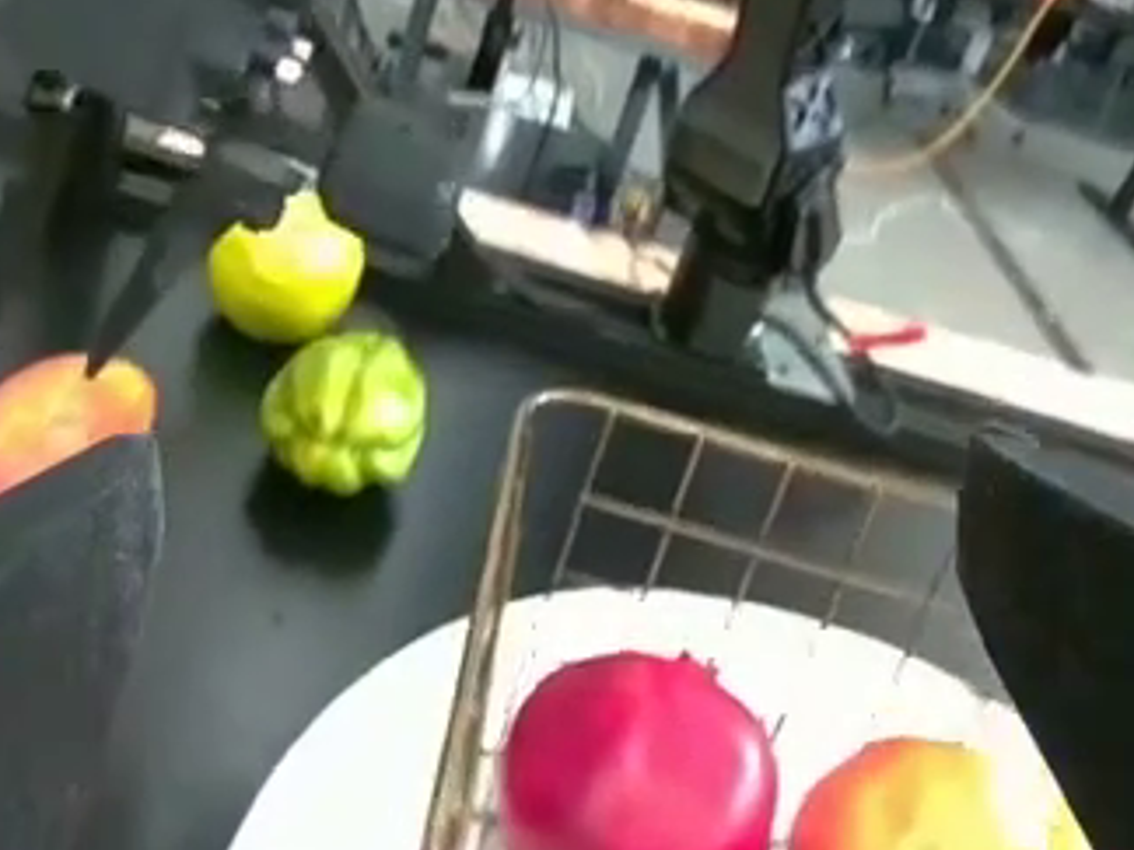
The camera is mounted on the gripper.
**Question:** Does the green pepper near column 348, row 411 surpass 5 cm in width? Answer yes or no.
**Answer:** yes

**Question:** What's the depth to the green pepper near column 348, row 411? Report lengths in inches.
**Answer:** 17.3 in

